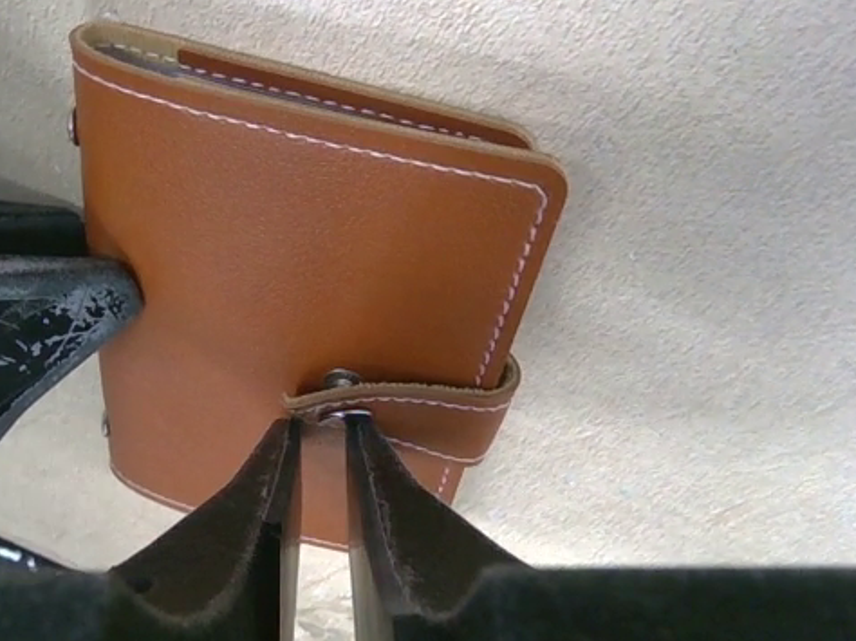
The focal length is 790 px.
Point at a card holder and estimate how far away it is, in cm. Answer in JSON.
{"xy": [324, 212], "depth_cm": 12.1}
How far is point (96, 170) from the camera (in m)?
0.131
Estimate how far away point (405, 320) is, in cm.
13.2
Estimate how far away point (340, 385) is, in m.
0.143
